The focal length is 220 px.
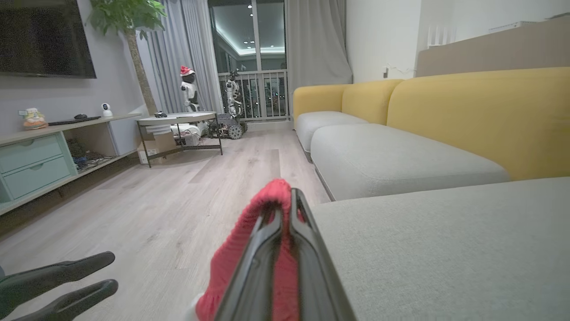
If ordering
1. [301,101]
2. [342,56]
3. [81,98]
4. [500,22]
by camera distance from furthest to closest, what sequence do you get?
1. [342,56]
2. [301,101]
3. [81,98]
4. [500,22]

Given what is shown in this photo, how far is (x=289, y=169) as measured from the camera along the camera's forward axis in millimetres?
1924

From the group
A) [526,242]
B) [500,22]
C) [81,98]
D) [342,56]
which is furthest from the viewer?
[342,56]

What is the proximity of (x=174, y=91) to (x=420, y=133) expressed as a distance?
11.438 feet

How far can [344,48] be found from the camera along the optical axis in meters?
3.57

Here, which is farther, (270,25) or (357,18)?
(270,25)

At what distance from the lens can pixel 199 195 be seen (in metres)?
1.54

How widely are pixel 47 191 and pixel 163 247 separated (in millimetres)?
1020

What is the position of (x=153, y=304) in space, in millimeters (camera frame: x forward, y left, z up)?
(730, 437, -480)

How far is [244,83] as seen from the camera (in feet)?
13.21

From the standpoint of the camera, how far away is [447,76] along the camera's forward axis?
120.3 cm

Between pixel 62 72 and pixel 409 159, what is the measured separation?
8.691 ft

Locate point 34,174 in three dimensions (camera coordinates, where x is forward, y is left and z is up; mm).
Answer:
(1282, 1506, -81)

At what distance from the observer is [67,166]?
4.944 feet

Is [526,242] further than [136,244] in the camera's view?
No

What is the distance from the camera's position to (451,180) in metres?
0.75

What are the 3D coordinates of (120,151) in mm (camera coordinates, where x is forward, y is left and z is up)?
(2051, 1522, 85)

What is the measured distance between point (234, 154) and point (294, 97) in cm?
122.8

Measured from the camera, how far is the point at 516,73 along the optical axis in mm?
817

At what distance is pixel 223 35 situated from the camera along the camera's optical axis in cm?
383.2

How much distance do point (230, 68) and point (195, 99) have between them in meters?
1.03

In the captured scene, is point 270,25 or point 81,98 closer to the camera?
point 81,98

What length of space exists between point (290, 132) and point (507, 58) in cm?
272.0
